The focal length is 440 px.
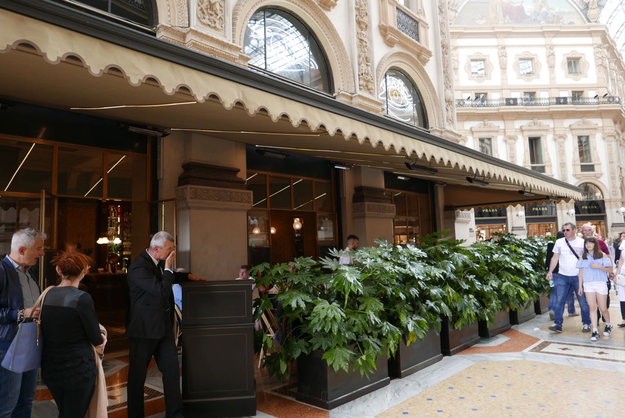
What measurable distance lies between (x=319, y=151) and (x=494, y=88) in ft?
113

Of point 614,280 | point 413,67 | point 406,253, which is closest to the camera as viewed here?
point 406,253

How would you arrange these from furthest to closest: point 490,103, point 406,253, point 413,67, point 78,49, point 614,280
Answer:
point 490,103, point 413,67, point 614,280, point 406,253, point 78,49

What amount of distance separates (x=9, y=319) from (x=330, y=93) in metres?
8.43

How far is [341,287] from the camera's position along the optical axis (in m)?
4.52

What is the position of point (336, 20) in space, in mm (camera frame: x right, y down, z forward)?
(548, -4358, 10172)

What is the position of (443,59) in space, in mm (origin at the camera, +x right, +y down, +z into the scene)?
(4302, -4910, 14414)

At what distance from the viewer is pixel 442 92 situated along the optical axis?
14.1m

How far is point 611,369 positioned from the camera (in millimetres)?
5125

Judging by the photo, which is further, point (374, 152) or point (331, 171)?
point (331, 171)

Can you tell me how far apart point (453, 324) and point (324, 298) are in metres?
2.38

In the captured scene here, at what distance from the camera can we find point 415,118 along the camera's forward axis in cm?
1338

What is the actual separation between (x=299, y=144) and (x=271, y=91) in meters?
3.49

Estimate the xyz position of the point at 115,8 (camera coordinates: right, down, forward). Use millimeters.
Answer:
(-2931, -2982, 6535)

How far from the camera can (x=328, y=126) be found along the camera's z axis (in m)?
4.68

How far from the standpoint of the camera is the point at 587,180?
35.7 m

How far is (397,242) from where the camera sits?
1263 cm

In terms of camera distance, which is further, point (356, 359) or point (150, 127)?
point (150, 127)

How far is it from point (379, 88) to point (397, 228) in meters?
3.98

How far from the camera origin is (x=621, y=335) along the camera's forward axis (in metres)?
6.78

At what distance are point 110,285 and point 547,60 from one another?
39.5 meters

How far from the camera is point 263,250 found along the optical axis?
8773mm

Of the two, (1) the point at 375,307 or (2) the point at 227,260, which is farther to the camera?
(2) the point at 227,260
